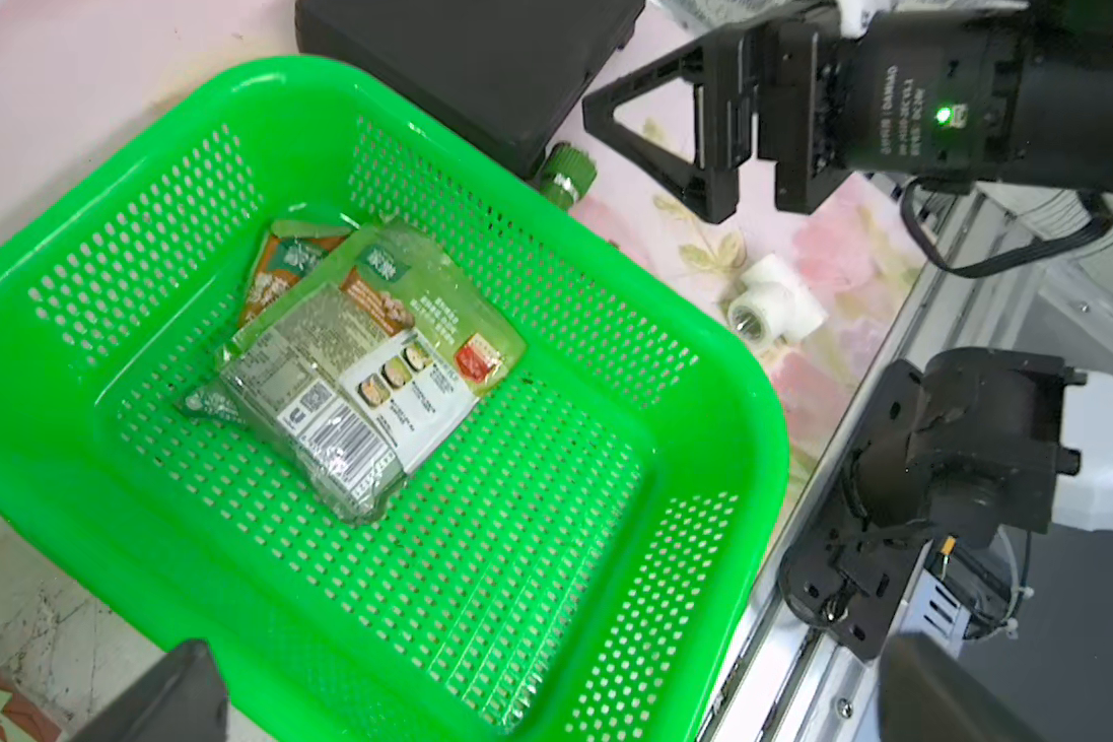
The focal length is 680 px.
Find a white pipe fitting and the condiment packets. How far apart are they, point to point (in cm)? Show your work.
White pipe fitting: pixel (772, 307), depth ~ 48.3 cm
Condiment packets: pixel (348, 381), depth ~ 39.4 cm
Gap in the image plane ~ 27.6 cm
Depth gap = 48.3 - 39.4 = 8.9 cm
Distance = sqrt(gap in the image plane**2 + depth gap**2) = sqrt(27.6**2 + 8.9**2) = 29.0 cm
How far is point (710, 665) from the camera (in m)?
0.318
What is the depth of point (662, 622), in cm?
35.2
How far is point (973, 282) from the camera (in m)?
0.578
